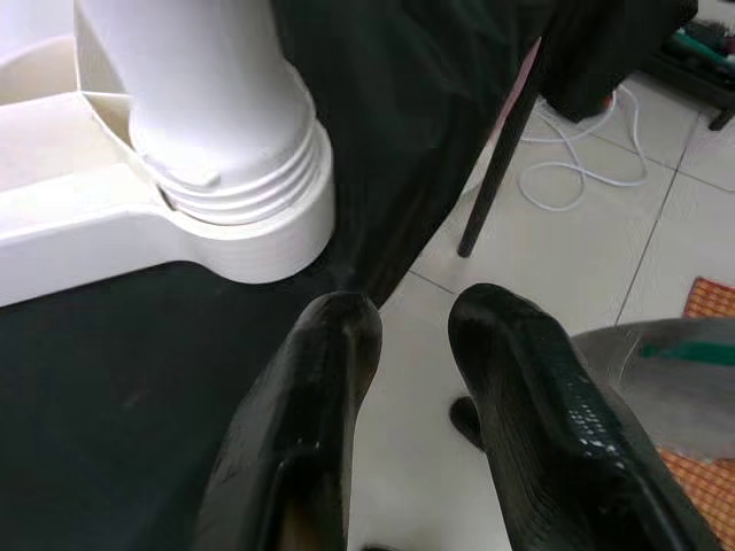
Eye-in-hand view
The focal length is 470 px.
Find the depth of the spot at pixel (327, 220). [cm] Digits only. 17.6
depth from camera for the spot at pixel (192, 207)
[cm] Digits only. 14.8
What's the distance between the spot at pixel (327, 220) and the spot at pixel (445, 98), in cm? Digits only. 9.5
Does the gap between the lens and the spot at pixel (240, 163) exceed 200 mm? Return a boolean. false
